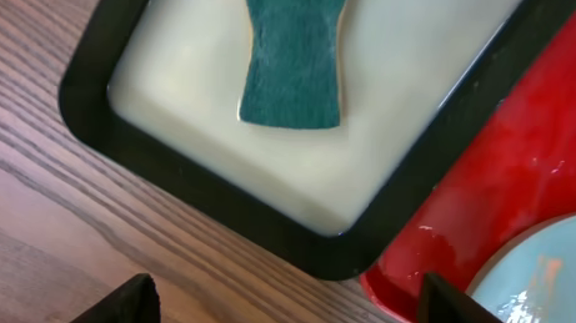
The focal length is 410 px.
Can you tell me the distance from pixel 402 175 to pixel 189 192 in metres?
0.122

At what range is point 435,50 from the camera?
0.224m

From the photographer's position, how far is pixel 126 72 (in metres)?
0.232

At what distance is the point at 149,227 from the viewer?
26.6 centimetres

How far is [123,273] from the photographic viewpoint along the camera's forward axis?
27.7 cm

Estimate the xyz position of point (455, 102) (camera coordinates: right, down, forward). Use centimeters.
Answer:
(9.4, -3.3, 22.5)

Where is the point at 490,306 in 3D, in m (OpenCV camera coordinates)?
(0.132, 0.094, 0.263)

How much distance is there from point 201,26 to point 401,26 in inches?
4.35

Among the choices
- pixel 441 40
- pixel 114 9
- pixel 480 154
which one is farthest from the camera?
pixel 480 154

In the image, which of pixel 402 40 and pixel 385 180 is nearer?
pixel 402 40

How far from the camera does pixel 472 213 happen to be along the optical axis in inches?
10.01

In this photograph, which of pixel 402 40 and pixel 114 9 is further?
pixel 402 40

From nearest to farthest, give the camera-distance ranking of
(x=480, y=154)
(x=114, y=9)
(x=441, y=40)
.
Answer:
(x=114, y=9) < (x=441, y=40) < (x=480, y=154)

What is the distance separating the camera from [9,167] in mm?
256

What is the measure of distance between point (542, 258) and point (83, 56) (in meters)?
0.291

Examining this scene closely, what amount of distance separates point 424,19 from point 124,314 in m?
0.207

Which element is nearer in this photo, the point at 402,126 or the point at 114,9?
the point at 114,9

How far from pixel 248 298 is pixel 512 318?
0.176 metres

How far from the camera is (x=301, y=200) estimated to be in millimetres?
253

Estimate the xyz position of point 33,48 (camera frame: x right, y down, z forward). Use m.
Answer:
(-0.148, -0.066, 0.233)

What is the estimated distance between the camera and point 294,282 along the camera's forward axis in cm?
27.5

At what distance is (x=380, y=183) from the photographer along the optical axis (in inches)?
9.76
